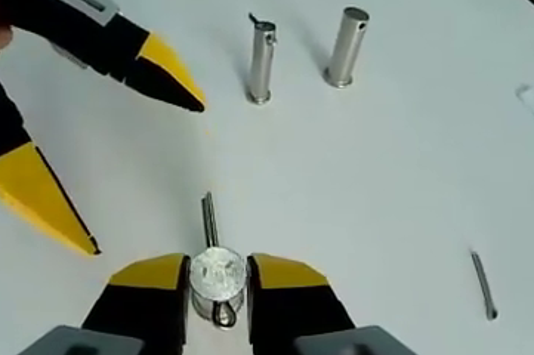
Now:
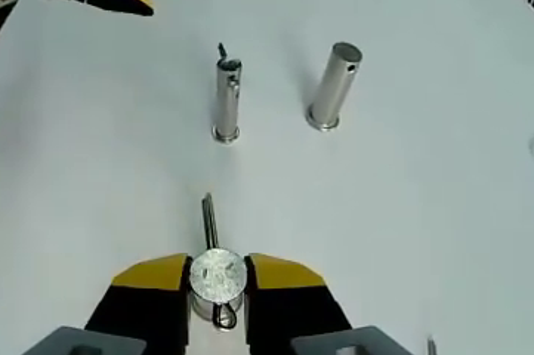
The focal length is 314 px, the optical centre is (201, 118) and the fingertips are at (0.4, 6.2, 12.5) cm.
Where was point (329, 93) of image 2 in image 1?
[342, 53]
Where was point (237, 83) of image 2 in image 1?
[274, 42]
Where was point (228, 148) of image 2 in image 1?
[259, 111]
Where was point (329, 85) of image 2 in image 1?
[342, 44]
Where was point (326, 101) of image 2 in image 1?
[340, 60]
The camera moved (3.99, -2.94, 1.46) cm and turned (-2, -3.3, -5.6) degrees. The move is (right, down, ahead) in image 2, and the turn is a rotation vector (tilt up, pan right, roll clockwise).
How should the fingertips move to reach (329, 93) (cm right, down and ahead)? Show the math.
Match in image 1: (342, 53)
Lens distortion: too large to triangulate
Estimated depth ~ 19.0 cm
Right of the camera ~ 8.2 cm
Down from the camera ~ -1.6 cm
Offset = (right, down, depth) - fingertips = (8.2, -1.6, 19.0) - (0.4, 6.2, 12.5) = (7.8, -7.8, 6.5) cm
Between the fingers? no
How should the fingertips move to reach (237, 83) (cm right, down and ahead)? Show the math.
Match in image 1: (274, 42)
Lens distortion: small
Without the rotation = (274, 42) rotated by (2, 3.3, 5.6) degrees = (302, 38)
Disparity in x = 302 - 237 = 65 px
Pixels from centre = 302 - 201 = 101 px
Depth = (focal length * move right - pixels from centre * move ahead) / disparity = (314 * 3.99 - 101 * 1.46) / 65 = (1252.86 - 147.46) / 65 = 1105.4 / 65 = 17.0 cm
Right of the camera = (x - centre x) * depth / focal length = (237 - 201) * 17.0 / 314 = 1.9 cm
Down from the camera = (y - centre y) * depth / focal length = (83 - 118) * 17.0 / 314 = -1.9 cm
Offset = (right, down, depth) - fingertips = (1.9, -1.9, 17.0) - (0.4, 6.2, 12.5) = (1.5, -8.1, 4.5) cm
Between the fingers? no
